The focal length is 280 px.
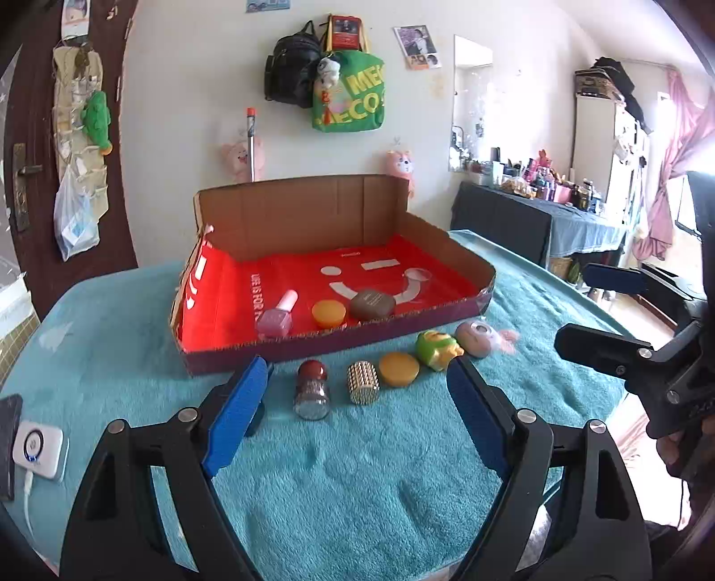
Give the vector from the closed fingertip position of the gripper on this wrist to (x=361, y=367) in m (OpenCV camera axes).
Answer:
(0.006, 0.035, 0.098)

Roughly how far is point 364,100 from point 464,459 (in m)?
1.206

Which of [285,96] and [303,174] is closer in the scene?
[285,96]

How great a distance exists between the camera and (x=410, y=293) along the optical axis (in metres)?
0.379

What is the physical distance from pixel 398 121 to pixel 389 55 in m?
0.373

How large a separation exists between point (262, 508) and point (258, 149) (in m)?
1.220

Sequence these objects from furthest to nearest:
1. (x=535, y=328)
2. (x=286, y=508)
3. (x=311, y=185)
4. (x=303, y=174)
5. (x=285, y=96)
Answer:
(x=303, y=174) → (x=285, y=96) → (x=311, y=185) → (x=535, y=328) → (x=286, y=508)

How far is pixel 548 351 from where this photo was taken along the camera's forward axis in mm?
267

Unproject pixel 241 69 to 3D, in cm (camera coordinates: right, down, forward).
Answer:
(-50.9, -96.7, 87.4)

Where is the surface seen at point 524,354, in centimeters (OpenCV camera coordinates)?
(19.6, 8.0, 26.9)

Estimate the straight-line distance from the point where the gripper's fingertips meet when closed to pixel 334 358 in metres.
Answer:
0.145

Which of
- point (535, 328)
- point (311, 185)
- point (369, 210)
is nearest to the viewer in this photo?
point (535, 328)

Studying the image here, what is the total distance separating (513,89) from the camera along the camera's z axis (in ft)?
4.045

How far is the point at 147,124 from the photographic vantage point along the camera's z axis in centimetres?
84.4

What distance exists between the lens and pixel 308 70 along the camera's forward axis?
0.826m

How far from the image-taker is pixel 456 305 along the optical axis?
29.2 centimetres

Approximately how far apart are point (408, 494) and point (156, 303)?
39.5 cm

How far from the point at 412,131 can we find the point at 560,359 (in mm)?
1325

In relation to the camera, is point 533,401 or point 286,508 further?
point 533,401

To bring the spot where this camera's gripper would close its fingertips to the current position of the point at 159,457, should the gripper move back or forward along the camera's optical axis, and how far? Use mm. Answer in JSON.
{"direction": "back", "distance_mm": 76}

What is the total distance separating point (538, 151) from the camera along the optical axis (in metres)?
1.495

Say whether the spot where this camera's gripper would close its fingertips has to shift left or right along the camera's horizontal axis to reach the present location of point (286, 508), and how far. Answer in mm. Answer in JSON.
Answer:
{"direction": "left", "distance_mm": 45}

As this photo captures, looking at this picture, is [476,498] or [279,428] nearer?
[476,498]

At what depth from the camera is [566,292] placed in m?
0.390

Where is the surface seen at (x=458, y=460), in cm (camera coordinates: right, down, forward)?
(7.8, 13.3, 16.8)

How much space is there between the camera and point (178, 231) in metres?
1.152

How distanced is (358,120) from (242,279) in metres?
0.957
